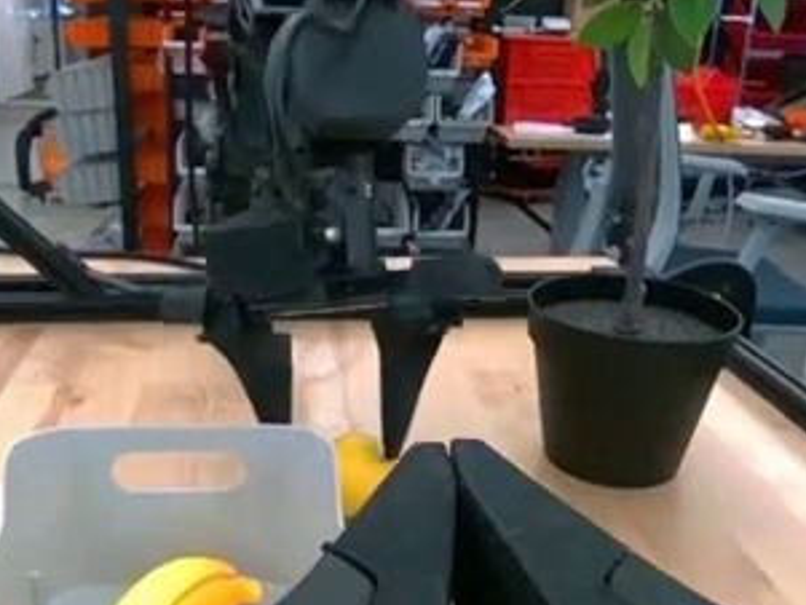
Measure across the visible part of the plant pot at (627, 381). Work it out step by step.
Physical size ≈ 9.5 cm
Opposite edges: (539, 381), (716, 381)
Apparent size = 716 − 539 = 177 px
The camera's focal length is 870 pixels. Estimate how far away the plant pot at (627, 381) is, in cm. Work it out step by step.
Distance = focal length × physical size ÷ apparent size = 870 × 9.5 ÷ 177 = 46.7 cm
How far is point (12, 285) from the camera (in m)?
0.733
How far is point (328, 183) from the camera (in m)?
0.401
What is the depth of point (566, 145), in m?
2.401
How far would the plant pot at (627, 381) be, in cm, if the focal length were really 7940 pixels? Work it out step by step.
Distance = focal length × physical size ÷ apparent size = 7940 × 9.5 ÷ 177 = 426.2 cm
